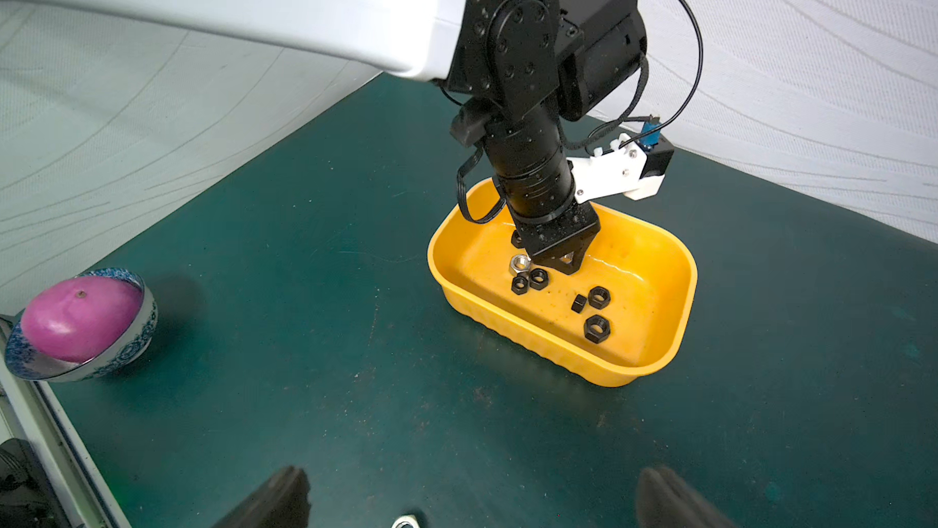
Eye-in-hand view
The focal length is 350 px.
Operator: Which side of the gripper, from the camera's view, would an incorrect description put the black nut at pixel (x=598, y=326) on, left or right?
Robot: left
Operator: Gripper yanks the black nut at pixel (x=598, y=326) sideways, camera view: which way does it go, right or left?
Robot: left
